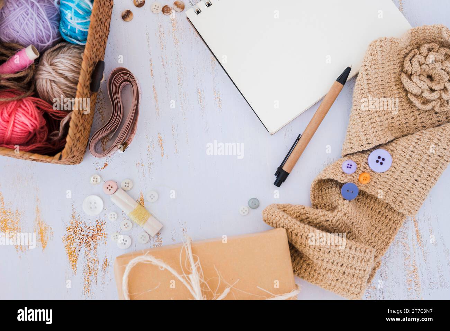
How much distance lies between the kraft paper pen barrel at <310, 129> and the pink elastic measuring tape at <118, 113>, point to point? It's about 197 mm.
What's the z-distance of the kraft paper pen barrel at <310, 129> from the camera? 461 mm or so.
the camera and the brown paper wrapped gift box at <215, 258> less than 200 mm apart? no
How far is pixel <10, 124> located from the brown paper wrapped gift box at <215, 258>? Roughly 222 mm in a straight line.
